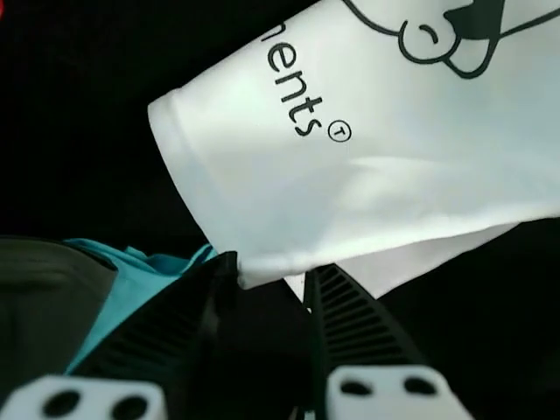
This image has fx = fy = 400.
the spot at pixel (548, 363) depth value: 8.5 inches
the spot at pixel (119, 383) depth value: 2.8 inches
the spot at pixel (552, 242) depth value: 7.9 inches
